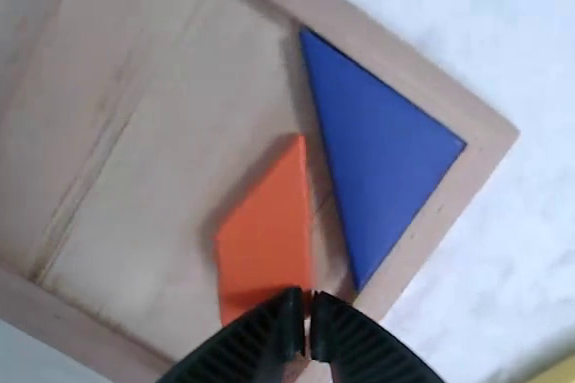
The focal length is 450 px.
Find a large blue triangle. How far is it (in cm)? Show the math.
Pixel: (380, 196)
Opposite edges: (327, 161), (453, 133)
Apparent size = √((453 - 327)² + (161 - 133)²) = 129 px
True size ≈ 3.3 cm
Distance = focal length · true size / apparent size = 450 · 3.3 / 129 = 11.5 cm
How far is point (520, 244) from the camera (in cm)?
12.5
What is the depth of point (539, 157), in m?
0.119
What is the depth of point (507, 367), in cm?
13.4
